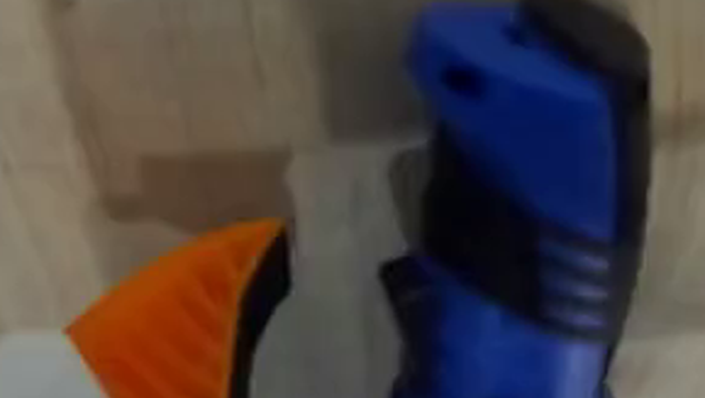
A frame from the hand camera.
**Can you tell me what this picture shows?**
It is a blurry close view of a blue and black object and an orange piece with a black edge, against a pale surface with a wood-like look.

**depth of the spot at (x=201, y=8)
Answer in cm. Return JSON.**
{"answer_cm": 17.8}

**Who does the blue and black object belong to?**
The photo doesn't show who owns it, so I can't tell.

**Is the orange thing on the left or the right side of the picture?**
It is on the left side, near the bottom.

**nearer the camera? the point @ (x=515, y=264) or the spot at (x=32, y=296)
Return JSON.**
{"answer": "point @ (x=515, y=264)"}

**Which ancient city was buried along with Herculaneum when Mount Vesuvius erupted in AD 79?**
Pompeii was buried in that eruption.

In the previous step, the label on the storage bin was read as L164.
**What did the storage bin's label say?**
L164

